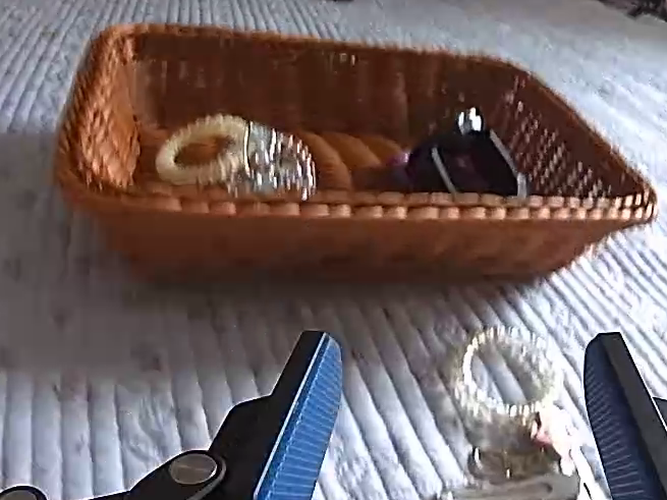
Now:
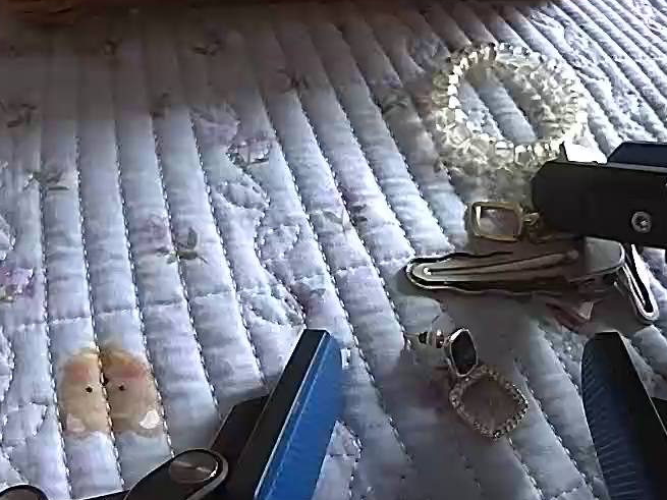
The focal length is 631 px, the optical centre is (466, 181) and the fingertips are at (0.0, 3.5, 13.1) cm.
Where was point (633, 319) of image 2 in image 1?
out of view
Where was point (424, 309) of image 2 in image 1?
out of view
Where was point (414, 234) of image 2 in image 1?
[442, 471]
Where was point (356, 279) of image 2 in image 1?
[404, 499]
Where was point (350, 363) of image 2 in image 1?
out of view
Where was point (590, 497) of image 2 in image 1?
out of view
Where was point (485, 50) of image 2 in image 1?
[491, 332]
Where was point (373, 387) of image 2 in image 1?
out of view
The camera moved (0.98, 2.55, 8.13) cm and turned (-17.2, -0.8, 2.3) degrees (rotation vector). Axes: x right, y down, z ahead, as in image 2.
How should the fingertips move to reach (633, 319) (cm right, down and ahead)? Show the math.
In image 1: out of view, so can't triangulate
Depth by eye: about 15.8 cm
Right of the camera: about 4.4 cm
Down from the camera: about 3.6 cm
From the fingertips = (right, down, depth) - fingertips = (4.4, 3.6, 15.8) - (0.0, 3.5, 13.1) = (4.4, 0.1, 2.7) cm
Between the fingers? no
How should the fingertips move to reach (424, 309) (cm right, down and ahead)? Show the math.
In image 1: out of view, so can't triangulate
Depth by eye: about 14.1 cm
Right of the camera = (x - centre x) * depth / focal length = (424 - 466) * 14.1 / 631 = -0.9 cm
Down from the camera = (y - centre y) * depth / focal length = (309 - 181) * 14.1 / 631 = 2.9 cm
From the fingertips = (right, down, depth) - fingertips = (-0.9, 2.9, 14.1) - (0.0, 3.5, 13.1) = (-0.9, -0.6, 1.0) cm
Between the fingers? maybe
